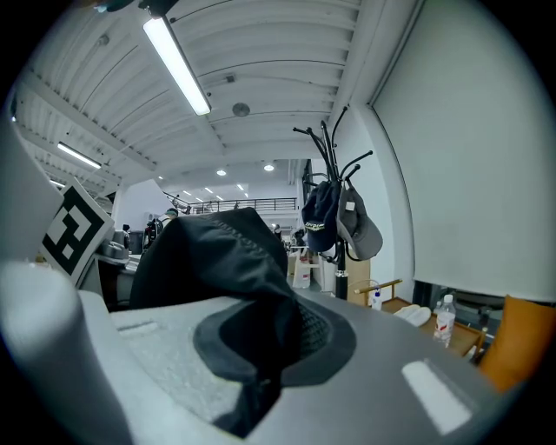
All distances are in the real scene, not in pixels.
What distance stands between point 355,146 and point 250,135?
1.691m

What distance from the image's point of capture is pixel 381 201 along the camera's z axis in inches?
37.30

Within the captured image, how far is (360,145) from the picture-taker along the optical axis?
1.149 metres

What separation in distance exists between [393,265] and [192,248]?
1.215 m

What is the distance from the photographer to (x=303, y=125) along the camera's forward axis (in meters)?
1.838

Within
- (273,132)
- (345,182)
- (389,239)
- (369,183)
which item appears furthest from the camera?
(273,132)

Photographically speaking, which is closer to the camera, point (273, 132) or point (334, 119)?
point (334, 119)

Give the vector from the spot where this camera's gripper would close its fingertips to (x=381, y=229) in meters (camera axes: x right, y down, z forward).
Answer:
(0.895, 0.021, 0.856)

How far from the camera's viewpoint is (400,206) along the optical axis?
837mm

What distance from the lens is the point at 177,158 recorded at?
7.346 ft

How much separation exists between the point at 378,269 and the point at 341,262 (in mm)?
858

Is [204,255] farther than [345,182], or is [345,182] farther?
[345,182]

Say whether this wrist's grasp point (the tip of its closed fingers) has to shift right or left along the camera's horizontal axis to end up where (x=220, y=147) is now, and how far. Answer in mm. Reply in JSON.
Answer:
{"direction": "left", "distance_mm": 1081}

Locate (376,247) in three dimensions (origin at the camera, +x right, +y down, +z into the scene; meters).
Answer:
(0.329, 0.088, 0.378)

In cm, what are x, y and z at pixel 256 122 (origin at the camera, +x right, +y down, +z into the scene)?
(-35.3, -155.0, 176.3)

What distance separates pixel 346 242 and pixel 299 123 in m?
2.119

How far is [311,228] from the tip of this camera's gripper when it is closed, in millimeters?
411

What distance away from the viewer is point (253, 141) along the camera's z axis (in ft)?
7.104

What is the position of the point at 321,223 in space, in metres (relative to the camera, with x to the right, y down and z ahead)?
(0.161, 0.009, 0.479)

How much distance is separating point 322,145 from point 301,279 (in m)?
2.157

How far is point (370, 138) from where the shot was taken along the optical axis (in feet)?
3.201

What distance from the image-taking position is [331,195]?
18.81 inches

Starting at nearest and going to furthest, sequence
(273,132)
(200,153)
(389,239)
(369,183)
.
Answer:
(389,239)
(369,183)
(273,132)
(200,153)

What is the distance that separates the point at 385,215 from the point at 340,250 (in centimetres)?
79.4

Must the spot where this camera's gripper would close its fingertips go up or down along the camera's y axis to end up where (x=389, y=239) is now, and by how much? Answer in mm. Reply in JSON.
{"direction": "down", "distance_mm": 92}

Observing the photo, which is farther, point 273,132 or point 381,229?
point 273,132

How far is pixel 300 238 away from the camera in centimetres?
252.1
